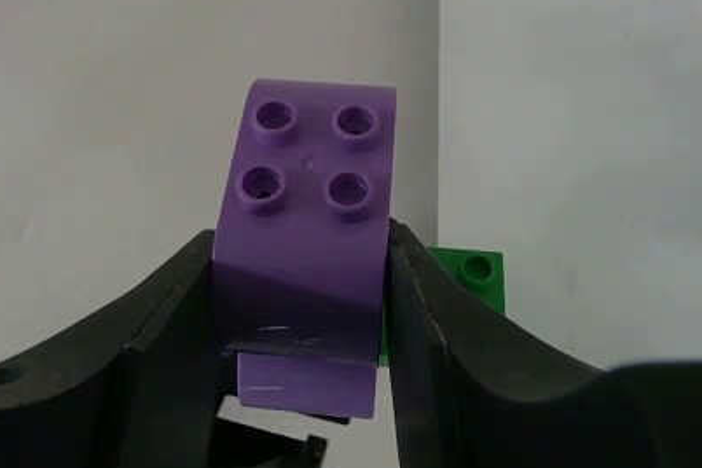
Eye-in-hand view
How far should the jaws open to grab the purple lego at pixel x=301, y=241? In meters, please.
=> 0.031 m
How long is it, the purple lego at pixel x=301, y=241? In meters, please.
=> 0.072 m
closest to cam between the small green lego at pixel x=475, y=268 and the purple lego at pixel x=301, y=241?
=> The purple lego
